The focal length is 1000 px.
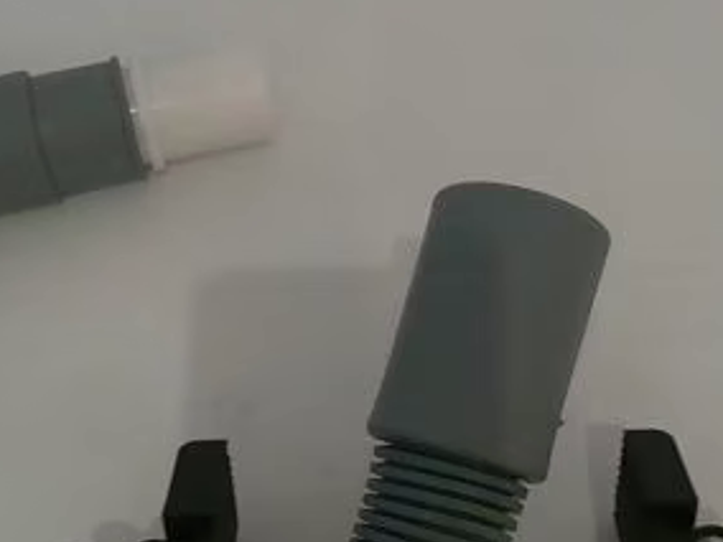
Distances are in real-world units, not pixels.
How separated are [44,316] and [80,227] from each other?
2.0 cm

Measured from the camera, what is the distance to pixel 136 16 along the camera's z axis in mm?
225

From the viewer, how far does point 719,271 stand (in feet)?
0.588

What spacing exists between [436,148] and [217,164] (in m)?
0.043

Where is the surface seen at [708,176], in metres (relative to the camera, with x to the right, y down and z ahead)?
(0.067, -0.018, 0.191)

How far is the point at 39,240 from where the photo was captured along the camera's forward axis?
18.8 centimetres

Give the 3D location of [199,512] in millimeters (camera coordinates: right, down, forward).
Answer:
(-25, 37, 151)

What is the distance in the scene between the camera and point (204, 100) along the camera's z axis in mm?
192

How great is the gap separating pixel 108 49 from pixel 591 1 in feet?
0.343

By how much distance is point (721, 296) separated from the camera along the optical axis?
0.176m

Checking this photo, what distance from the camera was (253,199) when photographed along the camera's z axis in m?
0.191

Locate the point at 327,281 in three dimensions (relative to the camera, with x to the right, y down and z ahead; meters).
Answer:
(-0.006, 0.002, 0.180)

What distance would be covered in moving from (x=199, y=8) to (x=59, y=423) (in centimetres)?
10.3

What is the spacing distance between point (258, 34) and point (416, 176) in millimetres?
53

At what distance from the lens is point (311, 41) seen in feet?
0.712

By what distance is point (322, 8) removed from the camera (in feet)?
0.731

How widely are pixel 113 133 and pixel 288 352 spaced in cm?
5.3

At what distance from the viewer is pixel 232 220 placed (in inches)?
7.43
